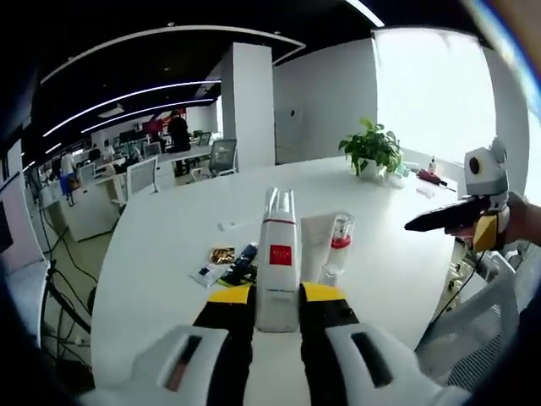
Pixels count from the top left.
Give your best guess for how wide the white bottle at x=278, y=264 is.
~2.6cm
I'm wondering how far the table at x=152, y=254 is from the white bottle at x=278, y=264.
~49.1cm
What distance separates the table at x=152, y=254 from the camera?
~42.3cm
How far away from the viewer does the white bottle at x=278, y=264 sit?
~11.0cm
